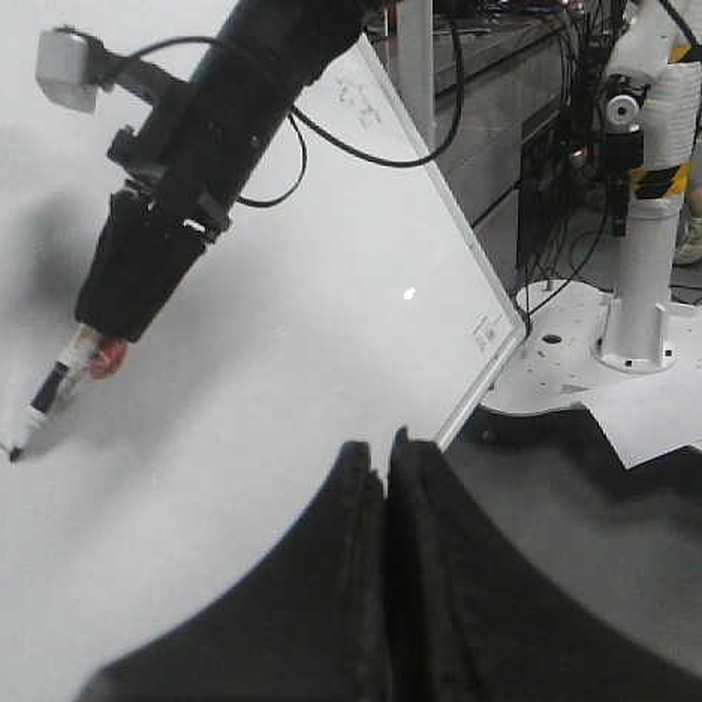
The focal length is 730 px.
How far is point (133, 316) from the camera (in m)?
0.407
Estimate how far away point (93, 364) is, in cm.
41.3
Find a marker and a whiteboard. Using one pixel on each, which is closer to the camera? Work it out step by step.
Marker: pixel (78, 352), depth ≈ 40.7 cm
Whiteboard: pixel (348, 315), depth ≈ 65.2 cm
Compare the depths: 40.7 < 65.2
Closer to the camera: marker
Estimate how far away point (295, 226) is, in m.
0.624
